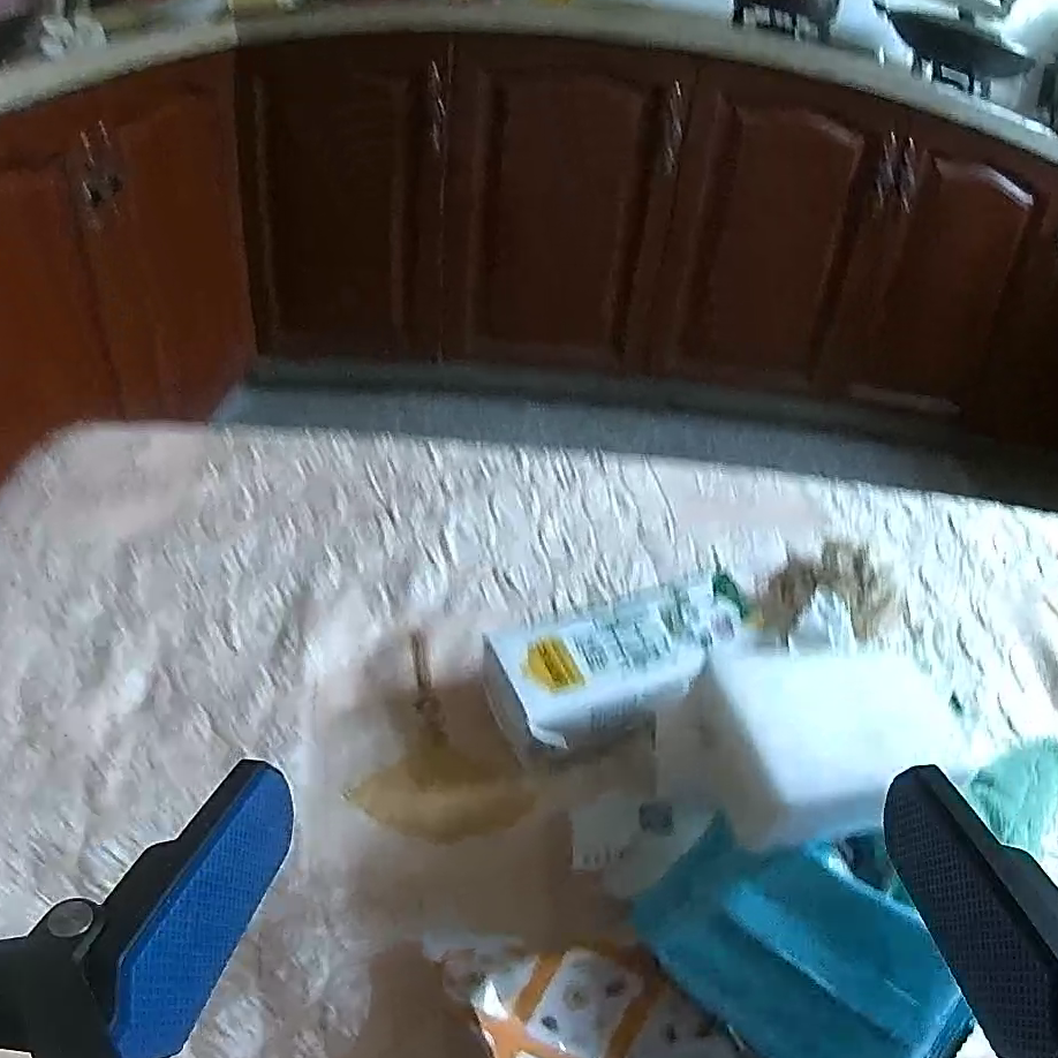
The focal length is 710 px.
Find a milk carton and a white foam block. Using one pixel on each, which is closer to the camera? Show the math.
Milk carton: at (598, 662), depth ≈ 27.6 cm
White foam block: at (818, 734), depth ≈ 19.2 cm
Compare the depths: 19.2 < 27.6
Answer: white foam block
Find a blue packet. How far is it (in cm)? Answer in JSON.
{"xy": [807, 966], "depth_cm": 17.2}
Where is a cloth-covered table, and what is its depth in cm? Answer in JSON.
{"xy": [114, 611], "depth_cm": 29.7}
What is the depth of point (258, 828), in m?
0.10
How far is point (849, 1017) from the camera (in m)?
0.16
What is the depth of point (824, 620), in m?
0.29
